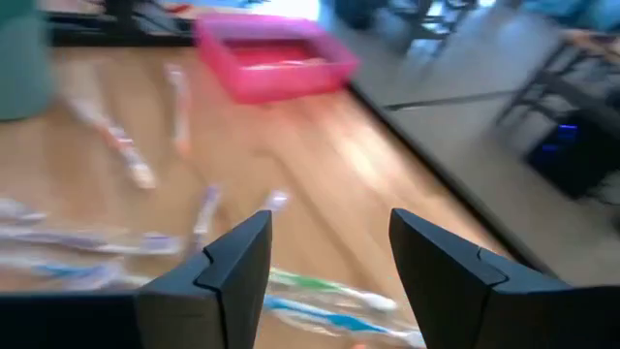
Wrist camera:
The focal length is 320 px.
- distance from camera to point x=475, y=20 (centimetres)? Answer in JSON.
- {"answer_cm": 467.4}
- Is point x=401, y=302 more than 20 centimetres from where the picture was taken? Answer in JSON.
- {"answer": true}
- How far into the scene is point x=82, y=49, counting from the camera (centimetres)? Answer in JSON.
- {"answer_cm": 48.4}
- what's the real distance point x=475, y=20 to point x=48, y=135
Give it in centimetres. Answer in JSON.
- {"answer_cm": 559.9}
